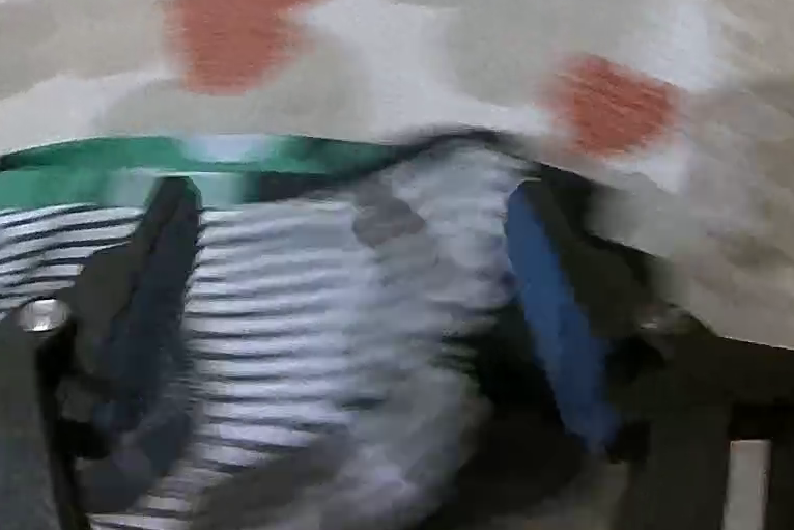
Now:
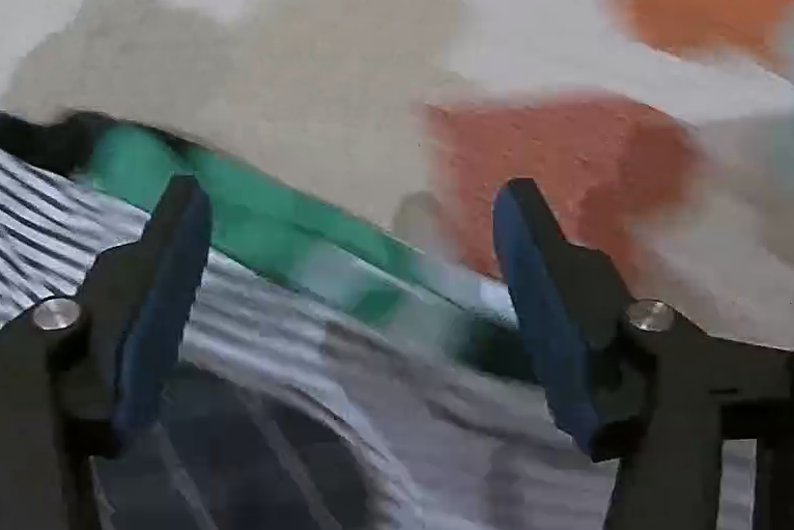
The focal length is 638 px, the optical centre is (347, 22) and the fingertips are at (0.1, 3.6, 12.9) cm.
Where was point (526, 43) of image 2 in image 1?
out of view
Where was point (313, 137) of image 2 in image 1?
[95, 37]
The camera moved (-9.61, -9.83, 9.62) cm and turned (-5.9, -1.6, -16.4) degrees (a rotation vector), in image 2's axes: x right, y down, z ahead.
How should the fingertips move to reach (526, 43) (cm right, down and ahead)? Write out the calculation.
Same point in image 1: out of view, so can't triangulate
Depth by eye: about 22.4 cm
Right of the camera = (x - centre x) * depth / focal length = (526 - 347) * 22.4 / 638 = 6.3 cm
Down from the camera = (y - centre y) * depth / focal length = (43 - 22) * 22.4 / 638 = 0.7 cm
Offset = (right, down, depth) - fingertips = (6.3, 0.7, 22.4) - (0.1, 3.6, 12.9) = (6.2, -2.9, 9.5) cm
If I closed now, would that point be between the fingertips? no
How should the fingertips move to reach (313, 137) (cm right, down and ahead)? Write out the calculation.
Same point in image 1: (95, 37)
Lens distortion: small
Corrected for the turn = (95, 37) rotated by (5.9, 1.6, 16.4) degrees = (128, -97)
Parallax in y = -97 - 137 = -234 px
Pixels from centre = -97 - 22 = -119 px
Depth = (focal length * move down - pixels from centre * move ahead) / parallax = (638 * (-9.83) - (-119) * 9.62) / (-234) = (-6271.54 - (-1144.78)) / (-234) = -5126.76 / (-234) = 21.9 cm
Right of the camera = (x - centre x) * depth / focal length = (313 - 347) * 21.9 / 638 = -1.2 cm
Down from the camera = (y - centre y) * depth / focal length = (137 - 22) * 21.9 / 638 = 3.9 cm
Offset = (right, down, depth) - fingertips = (-1.2, 3.9, 21.9) - (0.1, 3.6, 12.9) = (-1.3, 0.3, 9.0) cm
If I closed now, would that point be between the fingertips? no
